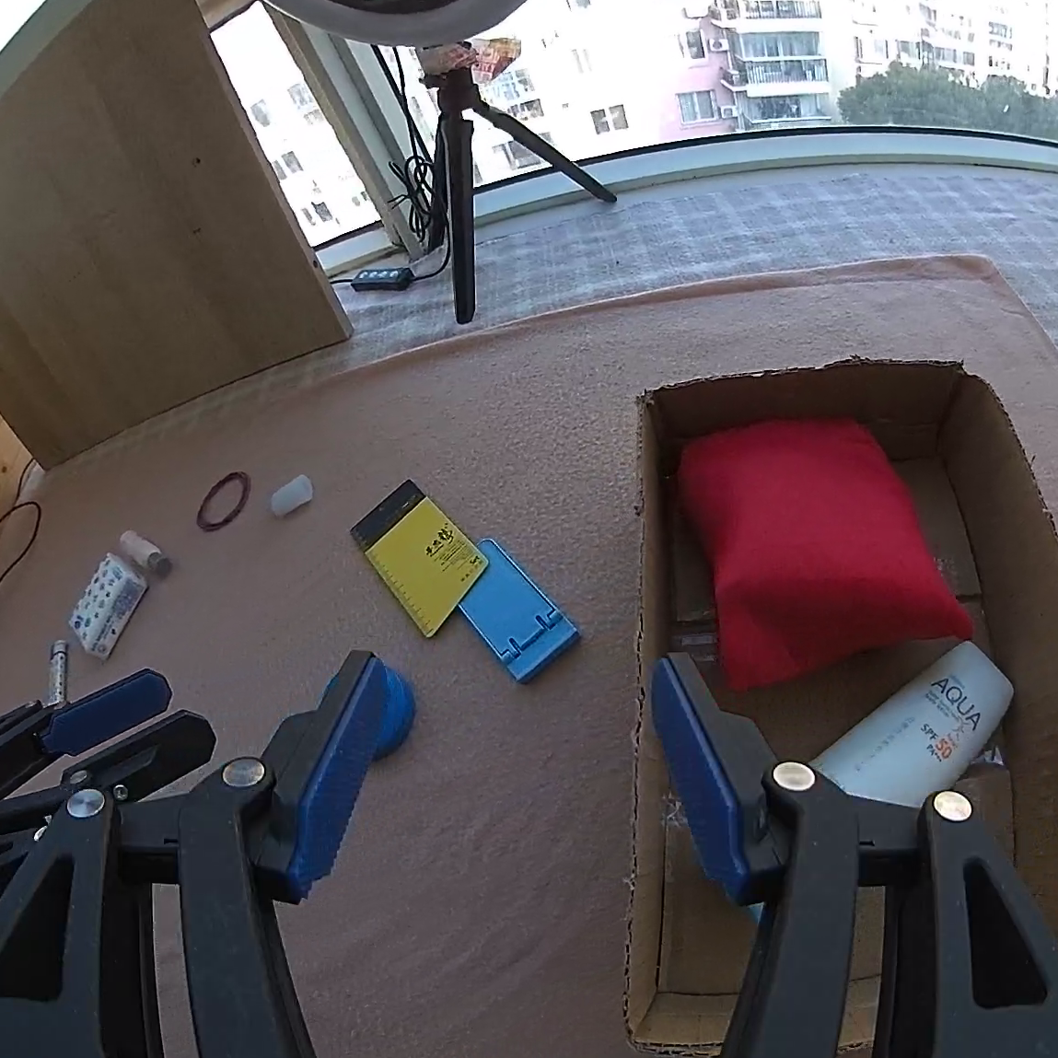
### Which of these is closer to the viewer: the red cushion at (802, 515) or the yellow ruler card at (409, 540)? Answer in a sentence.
It's the red cushion.

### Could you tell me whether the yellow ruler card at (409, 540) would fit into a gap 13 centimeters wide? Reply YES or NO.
YES.

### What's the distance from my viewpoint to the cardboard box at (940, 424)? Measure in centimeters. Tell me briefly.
22 centimeters.

